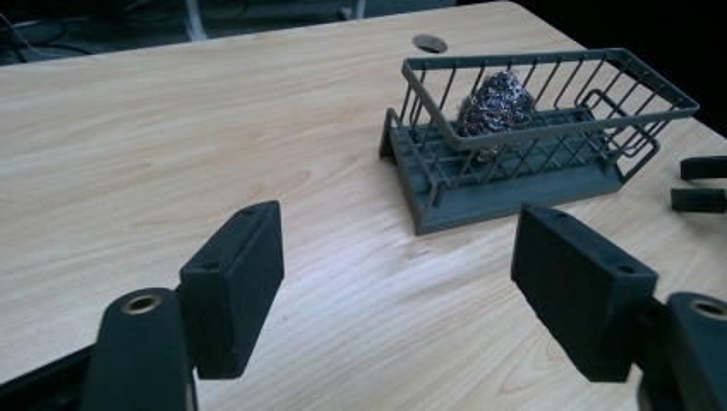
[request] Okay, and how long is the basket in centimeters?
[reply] The overall length of the basket works out to 26 cm.
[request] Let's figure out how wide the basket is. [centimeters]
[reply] The basket is roughly 13 cm across.
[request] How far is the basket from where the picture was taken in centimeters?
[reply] The basket has a depth from the camera of 35 cm.
